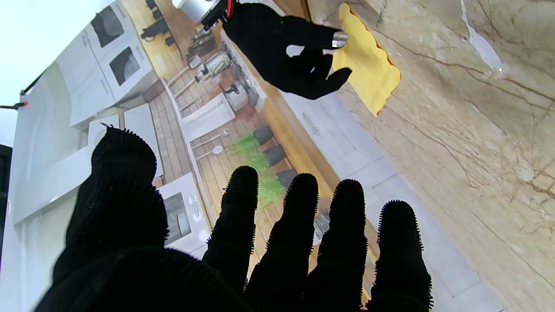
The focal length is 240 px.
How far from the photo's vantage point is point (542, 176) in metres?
0.20

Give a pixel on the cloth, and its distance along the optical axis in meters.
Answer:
(367,65), 0.376 meters

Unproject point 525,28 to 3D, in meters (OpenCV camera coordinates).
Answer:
(0.165, -0.088, 0.150)

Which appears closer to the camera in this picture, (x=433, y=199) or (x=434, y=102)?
(x=434, y=102)

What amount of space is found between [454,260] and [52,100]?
1.54 m

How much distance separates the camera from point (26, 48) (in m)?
1.05

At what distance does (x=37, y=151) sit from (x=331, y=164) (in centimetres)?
113.0

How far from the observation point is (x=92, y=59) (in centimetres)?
101.8

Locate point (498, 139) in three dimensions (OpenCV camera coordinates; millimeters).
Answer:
(212, -23, 218)

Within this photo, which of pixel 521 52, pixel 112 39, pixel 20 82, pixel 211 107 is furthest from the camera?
pixel 20 82

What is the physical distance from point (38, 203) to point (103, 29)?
2.522ft

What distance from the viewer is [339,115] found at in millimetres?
637

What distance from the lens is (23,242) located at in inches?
29.18

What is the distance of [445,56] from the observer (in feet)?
0.73

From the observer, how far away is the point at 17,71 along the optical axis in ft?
3.65

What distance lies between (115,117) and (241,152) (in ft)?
1.88

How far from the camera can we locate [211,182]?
25.49 inches

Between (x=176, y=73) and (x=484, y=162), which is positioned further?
(x=176, y=73)
